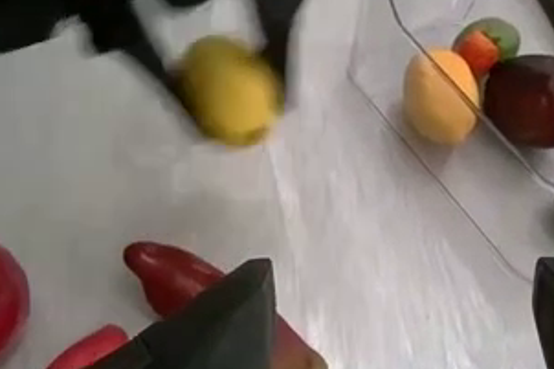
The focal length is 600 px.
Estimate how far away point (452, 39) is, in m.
0.522
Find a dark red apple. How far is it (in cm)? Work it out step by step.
Location: (536, 98)
Opposite edges: (524, 146), (547, 55)
Size in the image = √((547 − 524)² + (146 − 55)²) = 94 px
Physical size ≈ 6.9 cm
Distance from the camera = focal length × physical size ÷ size in the image = 600 × 6.9 ÷ 94 = 44.0 cm
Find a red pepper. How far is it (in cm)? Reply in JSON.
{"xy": [173, 274], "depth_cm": 30.6}
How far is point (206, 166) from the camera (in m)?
0.387
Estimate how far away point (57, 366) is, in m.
0.272
